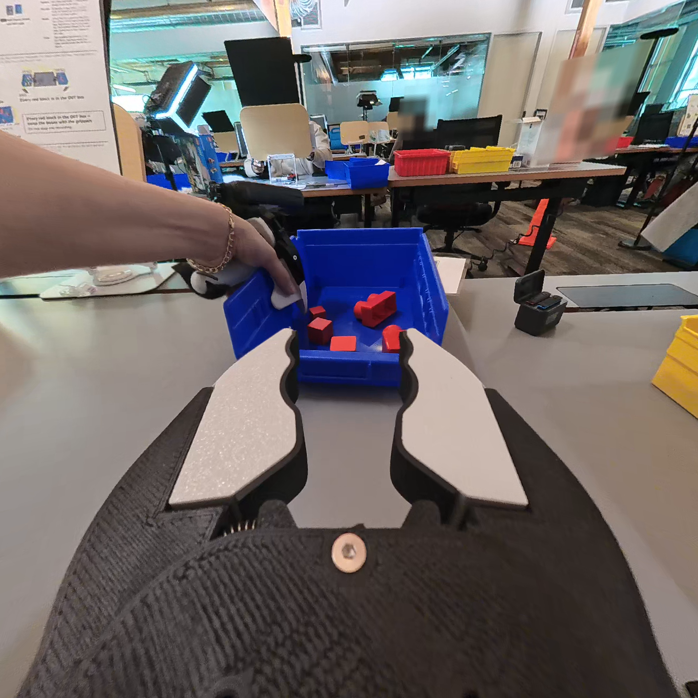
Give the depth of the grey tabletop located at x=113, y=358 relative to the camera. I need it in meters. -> 0.396
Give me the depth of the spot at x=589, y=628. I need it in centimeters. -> 4.3
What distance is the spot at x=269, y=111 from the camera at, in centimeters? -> 143.1
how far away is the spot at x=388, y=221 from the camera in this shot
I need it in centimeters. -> 387.1
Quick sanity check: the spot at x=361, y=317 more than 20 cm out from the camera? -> yes
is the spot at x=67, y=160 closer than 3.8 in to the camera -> no
